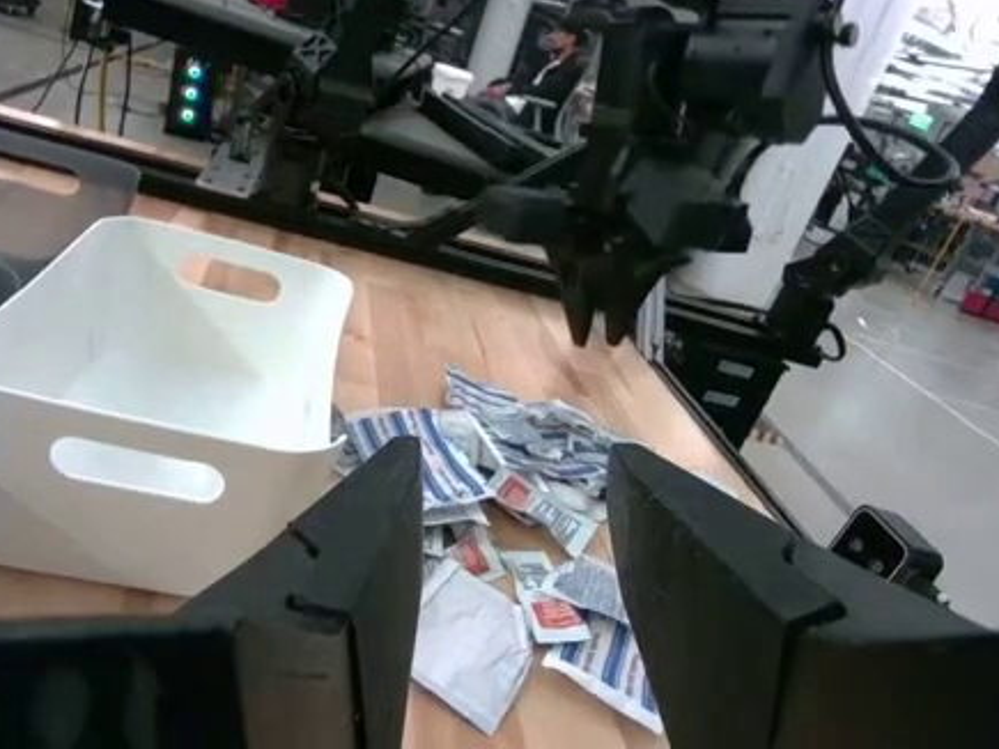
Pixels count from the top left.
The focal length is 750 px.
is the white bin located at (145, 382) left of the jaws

yes

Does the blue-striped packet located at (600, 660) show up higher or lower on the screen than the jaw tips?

In the camera image, the blue-striped packet located at (600, 660) appears lower than the jaw tips.

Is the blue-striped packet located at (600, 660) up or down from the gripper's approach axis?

Move the gripper down.

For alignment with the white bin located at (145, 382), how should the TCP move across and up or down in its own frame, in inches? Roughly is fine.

Shift 8 in left and 4 in down.

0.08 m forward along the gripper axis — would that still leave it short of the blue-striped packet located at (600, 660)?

yes

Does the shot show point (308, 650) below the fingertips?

Yes.

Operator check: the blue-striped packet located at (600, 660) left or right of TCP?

Right for the blue-striped packet located at (600, 660).

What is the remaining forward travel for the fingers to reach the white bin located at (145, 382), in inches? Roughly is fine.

That'd be 12 in.

